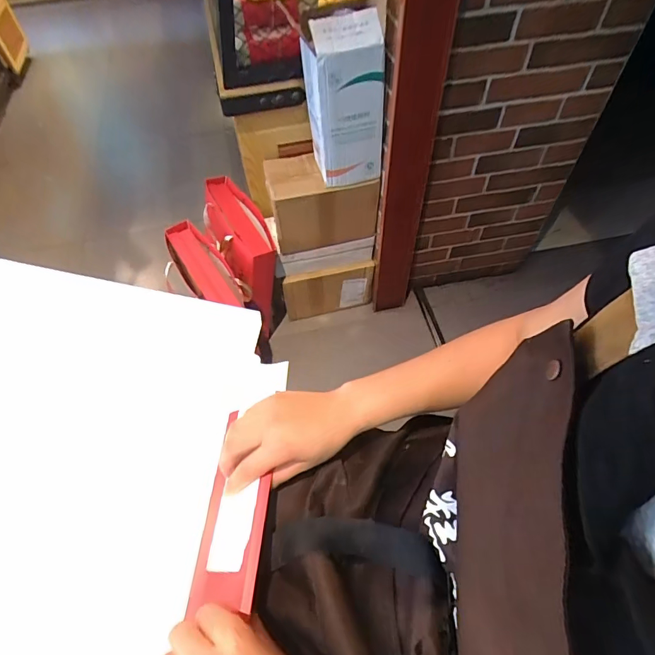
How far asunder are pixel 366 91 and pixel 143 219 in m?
1.158

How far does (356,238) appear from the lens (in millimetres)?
1170

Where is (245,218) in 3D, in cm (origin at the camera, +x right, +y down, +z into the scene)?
(-21.3, -28.1, 111.2)

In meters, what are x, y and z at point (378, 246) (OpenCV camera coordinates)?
(0.141, -0.226, 1.206)

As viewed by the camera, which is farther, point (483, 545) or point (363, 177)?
point (363, 177)

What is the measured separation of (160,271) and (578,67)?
4.634ft

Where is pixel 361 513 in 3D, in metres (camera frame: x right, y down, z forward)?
(0.034, 0.186, 0.433)

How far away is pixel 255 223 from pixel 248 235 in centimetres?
4.5

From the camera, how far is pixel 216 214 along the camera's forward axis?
1134 mm

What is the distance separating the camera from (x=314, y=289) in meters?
1.282

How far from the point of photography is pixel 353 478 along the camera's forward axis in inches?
17.93

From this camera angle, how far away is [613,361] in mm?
227

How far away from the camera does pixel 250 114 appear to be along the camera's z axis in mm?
986

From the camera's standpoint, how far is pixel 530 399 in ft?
0.870

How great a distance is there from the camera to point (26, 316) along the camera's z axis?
0.461 m

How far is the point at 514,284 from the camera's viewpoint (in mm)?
1529

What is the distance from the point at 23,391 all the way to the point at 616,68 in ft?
4.215

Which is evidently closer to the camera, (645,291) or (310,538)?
(645,291)

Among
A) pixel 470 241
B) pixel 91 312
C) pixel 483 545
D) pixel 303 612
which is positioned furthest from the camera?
pixel 470 241

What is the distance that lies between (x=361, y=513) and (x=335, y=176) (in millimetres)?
778

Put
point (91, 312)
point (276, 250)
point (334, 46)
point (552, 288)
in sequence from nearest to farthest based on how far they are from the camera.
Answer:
point (91, 312) → point (334, 46) → point (276, 250) → point (552, 288)

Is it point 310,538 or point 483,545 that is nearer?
point 483,545

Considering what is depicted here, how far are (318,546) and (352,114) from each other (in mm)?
807
